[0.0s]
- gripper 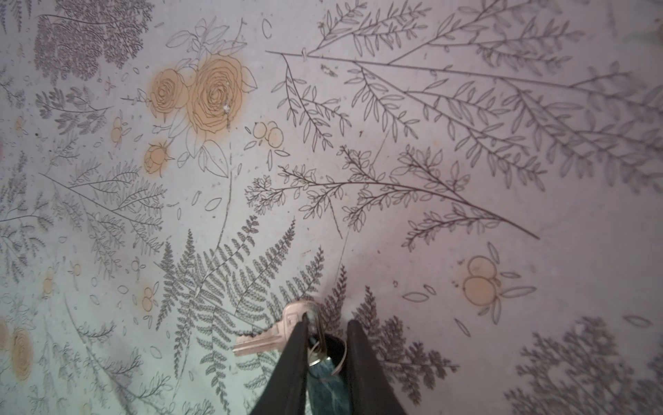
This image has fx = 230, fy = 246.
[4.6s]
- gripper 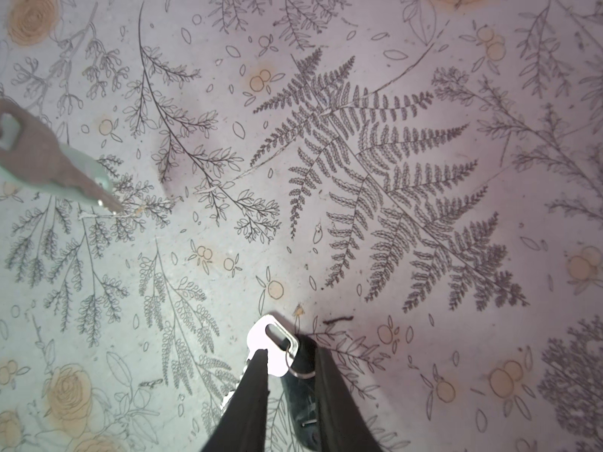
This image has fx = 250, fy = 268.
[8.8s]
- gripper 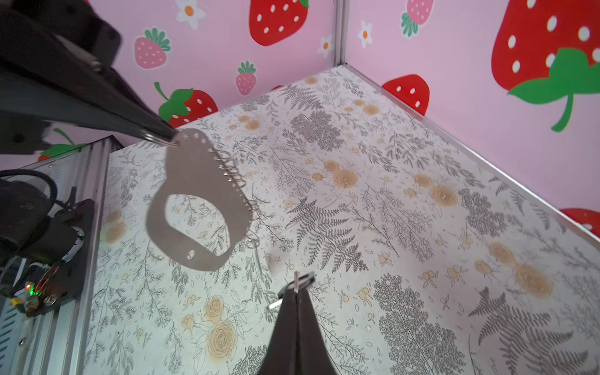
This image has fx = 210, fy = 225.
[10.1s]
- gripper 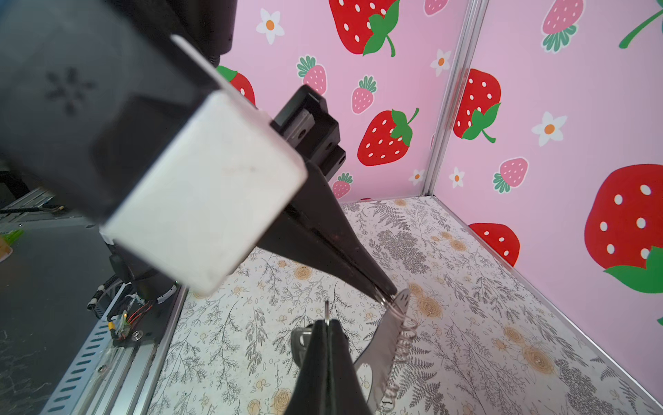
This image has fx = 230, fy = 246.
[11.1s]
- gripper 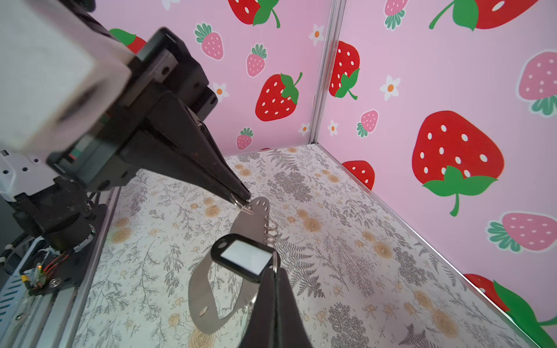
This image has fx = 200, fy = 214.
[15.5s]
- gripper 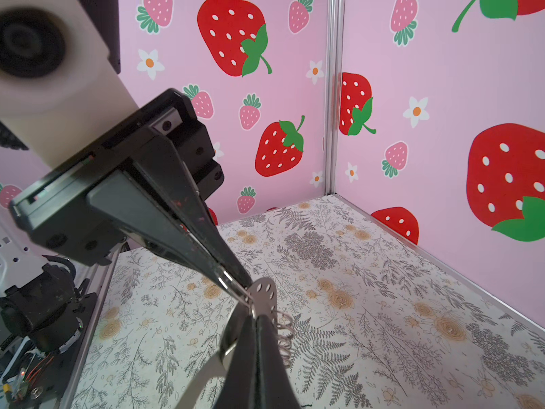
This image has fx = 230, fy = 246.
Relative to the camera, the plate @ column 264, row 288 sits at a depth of 107 millimeters.
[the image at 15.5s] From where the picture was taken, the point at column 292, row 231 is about 664 millimeters away.
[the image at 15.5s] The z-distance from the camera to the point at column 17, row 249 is 320 millimeters.
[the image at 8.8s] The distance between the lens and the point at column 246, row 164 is 470 millimeters.
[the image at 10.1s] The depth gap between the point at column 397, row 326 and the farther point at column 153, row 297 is 299 millimeters.
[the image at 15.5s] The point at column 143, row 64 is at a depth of 546 millimeters.
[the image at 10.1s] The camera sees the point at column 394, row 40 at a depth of 613 millimeters.
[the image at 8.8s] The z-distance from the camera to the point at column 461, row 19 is 381 millimeters.
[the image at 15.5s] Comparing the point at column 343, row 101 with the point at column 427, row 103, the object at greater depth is the point at column 343, row 101.
